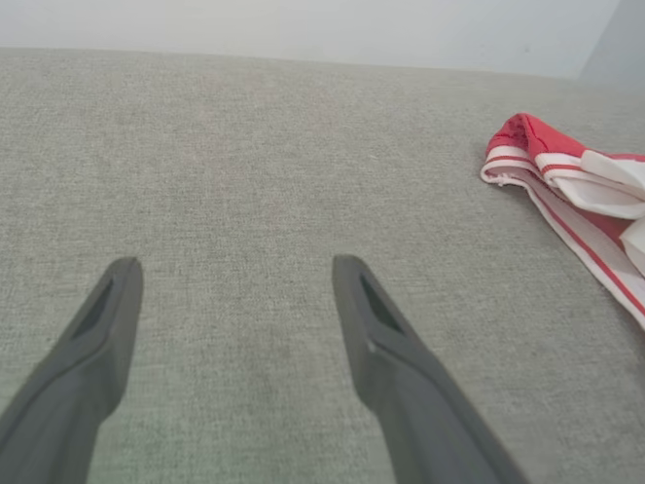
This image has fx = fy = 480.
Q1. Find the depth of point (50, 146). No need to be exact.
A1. Around 22 cm.

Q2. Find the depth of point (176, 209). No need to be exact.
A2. Around 21 cm.

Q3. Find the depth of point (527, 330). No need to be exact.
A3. Around 20 cm.

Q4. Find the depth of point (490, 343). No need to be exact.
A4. Around 19 cm.

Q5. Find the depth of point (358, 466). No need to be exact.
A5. Around 15 cm.

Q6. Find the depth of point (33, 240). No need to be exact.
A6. Around 18 cm.

